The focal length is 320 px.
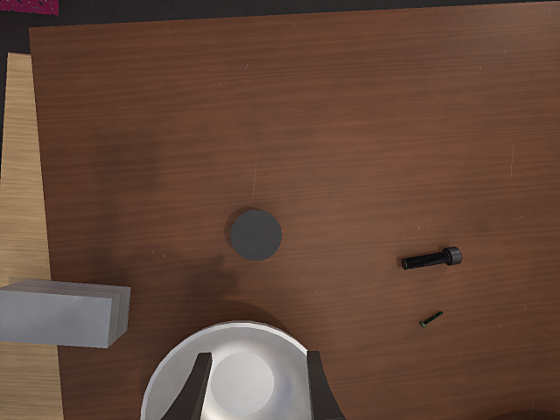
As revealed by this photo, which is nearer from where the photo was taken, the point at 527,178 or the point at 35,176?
the point at 35,176

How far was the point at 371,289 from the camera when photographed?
0.922ft

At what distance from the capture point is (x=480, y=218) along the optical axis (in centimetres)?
28.6

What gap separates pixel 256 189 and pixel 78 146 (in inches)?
5.97

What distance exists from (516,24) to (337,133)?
0.190 m

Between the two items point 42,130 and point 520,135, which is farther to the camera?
point 520,135

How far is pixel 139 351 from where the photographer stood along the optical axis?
270mm

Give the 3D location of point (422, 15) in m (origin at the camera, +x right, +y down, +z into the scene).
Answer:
(0.125, -0.171, 0.282)

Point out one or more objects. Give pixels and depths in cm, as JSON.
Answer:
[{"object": "bolt", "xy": [434, 259], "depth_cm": 27.2}, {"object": "cap", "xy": [255, 234], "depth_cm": 25.2}, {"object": "bowl", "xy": [238, 374], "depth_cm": 27.1}, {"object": "block", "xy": [63, 313], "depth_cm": 23.4}]

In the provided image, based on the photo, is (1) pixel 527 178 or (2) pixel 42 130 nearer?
(2) pixel 42 130

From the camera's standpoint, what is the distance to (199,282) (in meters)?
0.273

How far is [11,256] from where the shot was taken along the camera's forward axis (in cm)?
26.6

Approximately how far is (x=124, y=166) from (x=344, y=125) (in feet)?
0.621

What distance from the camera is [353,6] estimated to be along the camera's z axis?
1.134 m

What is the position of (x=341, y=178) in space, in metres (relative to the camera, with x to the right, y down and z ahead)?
(0.053, -0.028, 0.279)

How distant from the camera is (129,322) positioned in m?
0.270

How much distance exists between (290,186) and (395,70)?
13.7 centimetres

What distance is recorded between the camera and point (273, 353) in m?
0.271
